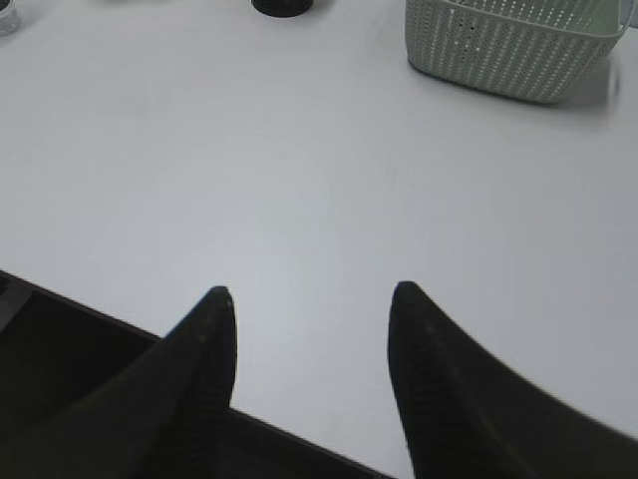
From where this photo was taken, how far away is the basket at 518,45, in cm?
about 43.4 centimetres
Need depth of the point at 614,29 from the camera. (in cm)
about 44.3 centimetres
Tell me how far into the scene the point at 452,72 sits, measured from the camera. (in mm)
about 483 millimetres
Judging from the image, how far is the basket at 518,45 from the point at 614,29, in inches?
about 3.6 inches
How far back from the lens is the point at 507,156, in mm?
about 442 millimetres
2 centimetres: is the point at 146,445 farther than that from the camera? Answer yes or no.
yes
